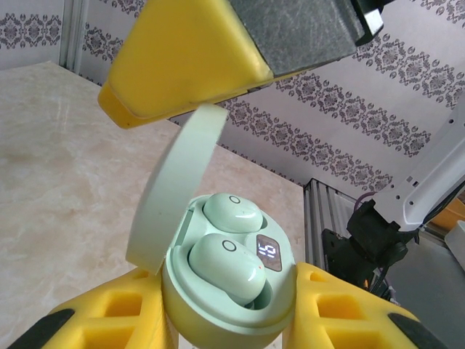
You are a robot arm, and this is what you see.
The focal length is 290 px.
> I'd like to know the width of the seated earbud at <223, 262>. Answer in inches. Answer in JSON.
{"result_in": 0.5}
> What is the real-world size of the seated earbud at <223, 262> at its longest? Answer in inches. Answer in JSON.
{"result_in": 0.8}
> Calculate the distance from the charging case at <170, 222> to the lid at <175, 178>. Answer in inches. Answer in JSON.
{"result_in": 0.4}
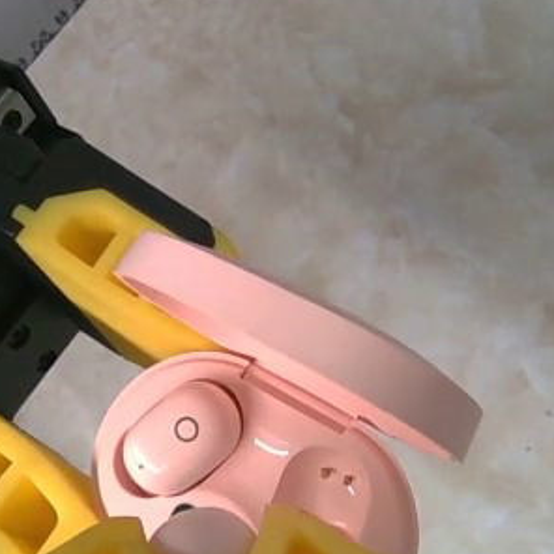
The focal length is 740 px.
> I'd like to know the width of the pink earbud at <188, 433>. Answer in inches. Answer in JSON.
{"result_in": 0.6}
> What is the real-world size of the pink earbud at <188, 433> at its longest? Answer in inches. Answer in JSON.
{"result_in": 0.8}
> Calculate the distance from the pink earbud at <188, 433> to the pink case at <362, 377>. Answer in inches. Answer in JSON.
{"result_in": 1.6}
